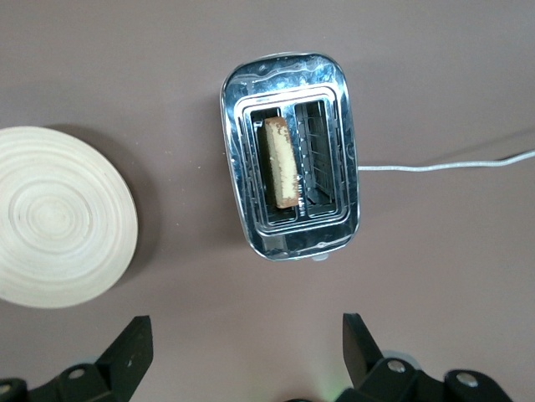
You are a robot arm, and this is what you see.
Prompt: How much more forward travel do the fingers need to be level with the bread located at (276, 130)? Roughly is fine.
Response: About 0.20 m.

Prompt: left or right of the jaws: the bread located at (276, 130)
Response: Right.

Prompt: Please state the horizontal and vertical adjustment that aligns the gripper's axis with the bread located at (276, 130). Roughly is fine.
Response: 0.02 m to the right; 0.11 m up.

